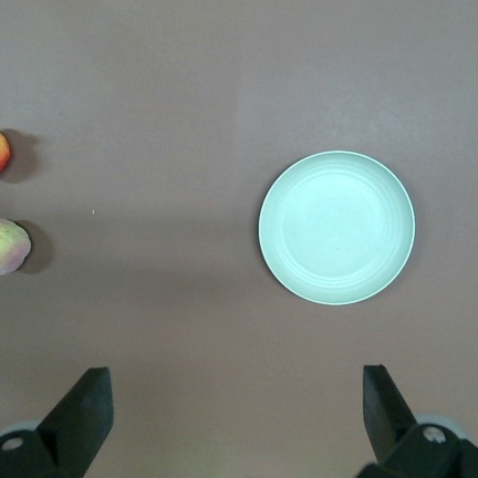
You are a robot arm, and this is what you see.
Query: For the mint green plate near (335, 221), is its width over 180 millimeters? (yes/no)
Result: yes
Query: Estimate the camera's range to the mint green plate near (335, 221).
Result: 636 millimeters
